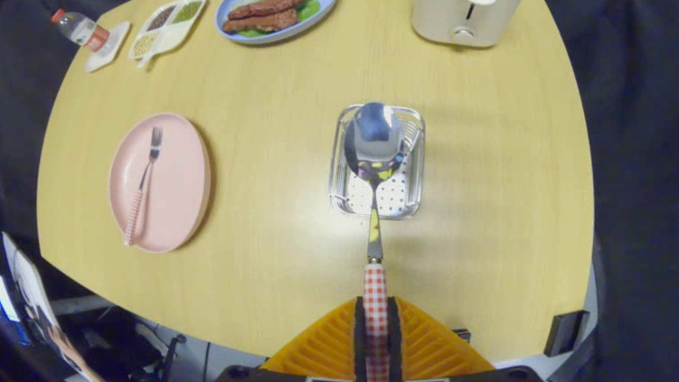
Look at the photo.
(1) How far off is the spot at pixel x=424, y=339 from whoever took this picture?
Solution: 3.8 in.
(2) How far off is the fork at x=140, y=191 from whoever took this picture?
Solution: 14.5 in.
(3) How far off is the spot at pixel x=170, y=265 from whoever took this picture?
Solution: 14.1 in.
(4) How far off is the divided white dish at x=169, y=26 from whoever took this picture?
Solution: 15.2 in.
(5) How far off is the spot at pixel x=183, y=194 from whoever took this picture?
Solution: 14.0 in.
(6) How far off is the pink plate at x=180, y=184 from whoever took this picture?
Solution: 14.1 in.
